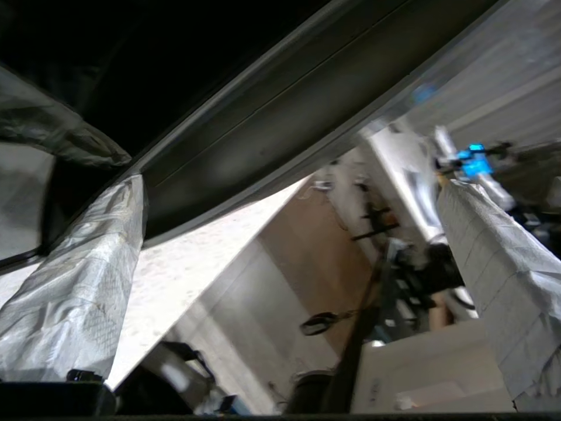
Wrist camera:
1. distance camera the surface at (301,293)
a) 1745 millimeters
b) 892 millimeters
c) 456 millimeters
a)
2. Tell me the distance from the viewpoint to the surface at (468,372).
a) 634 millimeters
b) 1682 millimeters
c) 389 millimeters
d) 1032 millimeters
c)
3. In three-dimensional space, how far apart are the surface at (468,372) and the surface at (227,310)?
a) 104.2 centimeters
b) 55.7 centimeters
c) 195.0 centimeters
a)
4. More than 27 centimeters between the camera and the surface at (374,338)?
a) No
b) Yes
b)
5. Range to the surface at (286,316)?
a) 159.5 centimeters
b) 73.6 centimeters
a)
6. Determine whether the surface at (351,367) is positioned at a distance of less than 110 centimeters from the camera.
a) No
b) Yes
b)
